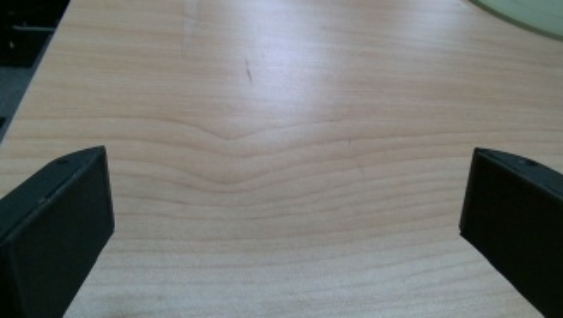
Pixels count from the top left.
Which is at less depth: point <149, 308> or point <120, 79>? point <149, 308>
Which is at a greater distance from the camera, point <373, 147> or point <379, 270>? point <373, 147>
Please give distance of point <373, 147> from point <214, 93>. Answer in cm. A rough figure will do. 8
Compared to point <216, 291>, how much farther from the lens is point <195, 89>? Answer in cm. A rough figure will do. 6
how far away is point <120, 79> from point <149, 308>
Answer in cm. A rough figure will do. 11
